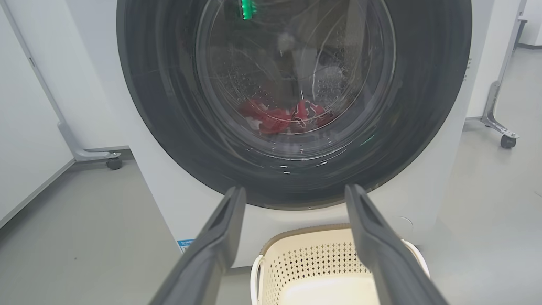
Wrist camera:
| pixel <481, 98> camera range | 98.4 cm |
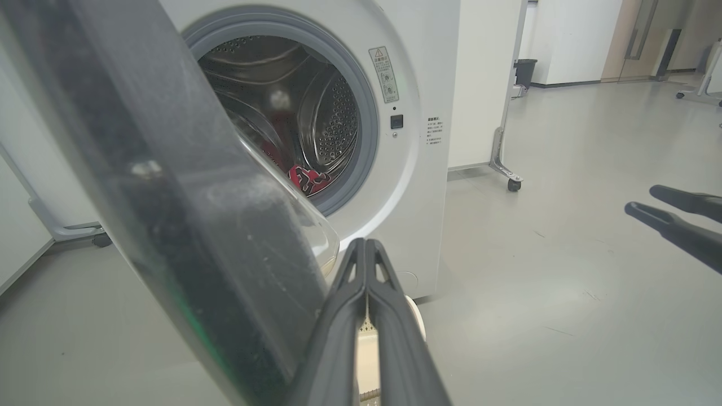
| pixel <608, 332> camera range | 56.2 cm |
